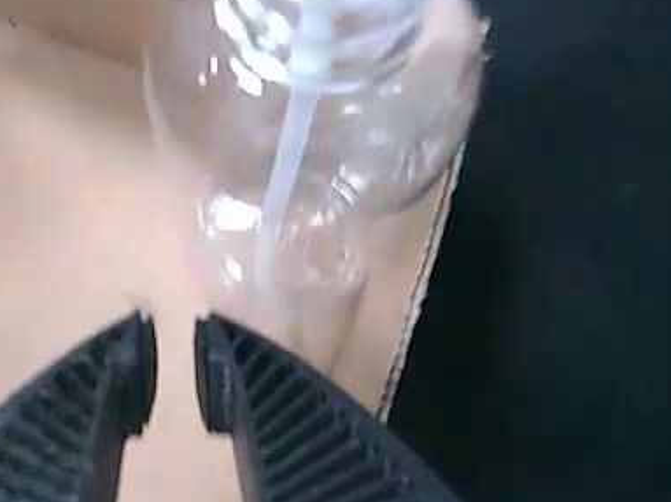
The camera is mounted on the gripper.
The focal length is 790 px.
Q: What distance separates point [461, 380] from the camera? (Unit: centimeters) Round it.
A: 17
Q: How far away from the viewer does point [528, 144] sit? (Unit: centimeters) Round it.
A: 19
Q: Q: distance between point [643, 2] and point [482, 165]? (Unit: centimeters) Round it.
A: 6
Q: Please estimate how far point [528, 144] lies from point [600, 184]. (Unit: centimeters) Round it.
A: 2
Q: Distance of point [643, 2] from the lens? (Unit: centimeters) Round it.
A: 20
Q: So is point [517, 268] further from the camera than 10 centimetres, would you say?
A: Yes
